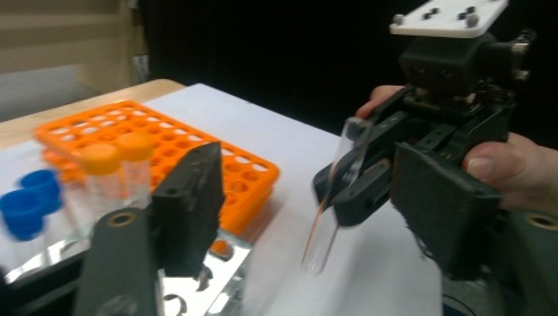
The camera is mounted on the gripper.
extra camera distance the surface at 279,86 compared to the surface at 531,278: 1168 mm
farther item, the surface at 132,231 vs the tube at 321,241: the tube at 321,241
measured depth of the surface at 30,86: 1806 mm
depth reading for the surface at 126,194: 188 mm
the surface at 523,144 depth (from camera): 187 mm
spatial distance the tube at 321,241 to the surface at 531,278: 115 mm
